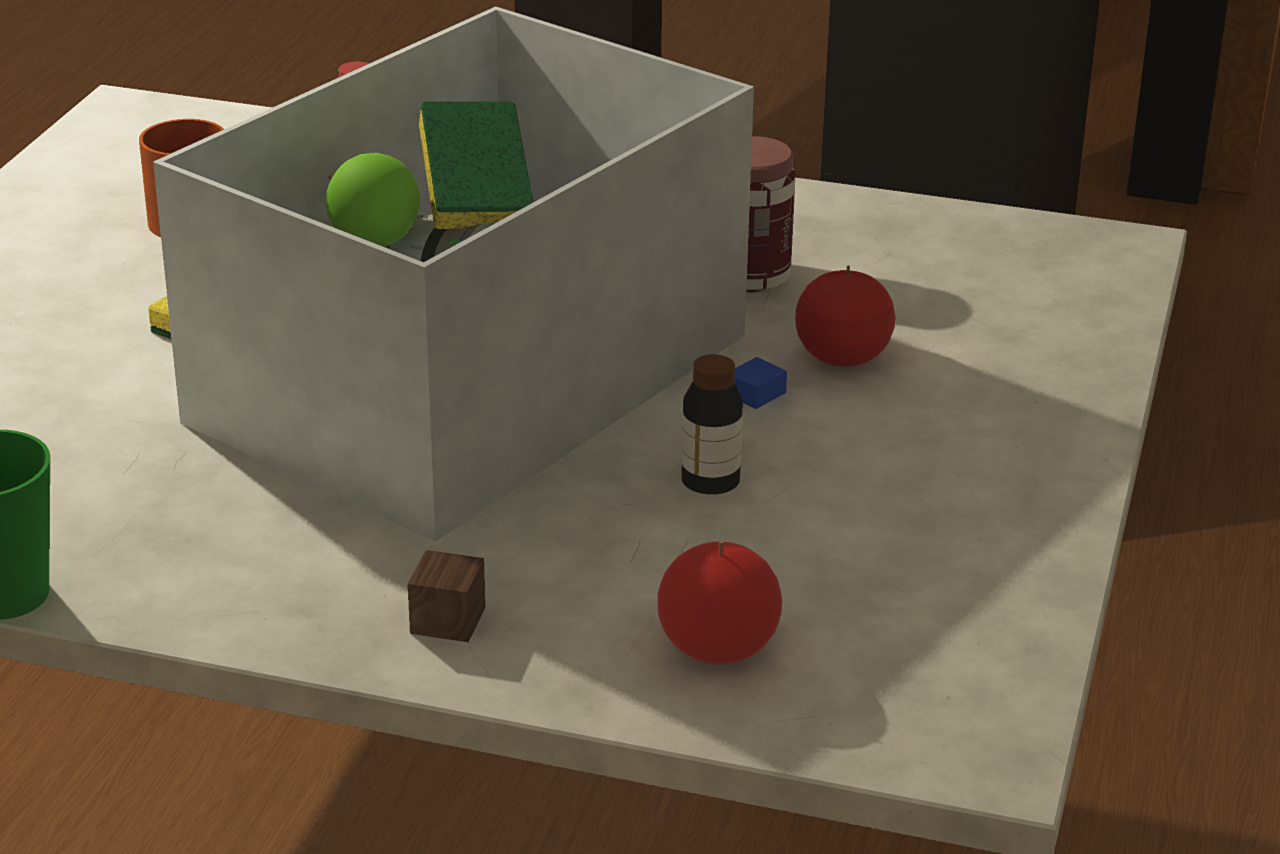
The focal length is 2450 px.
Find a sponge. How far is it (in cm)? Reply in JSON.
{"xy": [473, 162], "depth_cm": 185.2}
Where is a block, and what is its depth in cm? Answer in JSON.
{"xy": [446, 596], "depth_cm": 162.3}
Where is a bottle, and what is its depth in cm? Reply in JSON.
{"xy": [712, 427], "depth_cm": 176.6}
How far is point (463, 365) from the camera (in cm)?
169.8
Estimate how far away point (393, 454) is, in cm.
172.9
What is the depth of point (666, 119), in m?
1.947
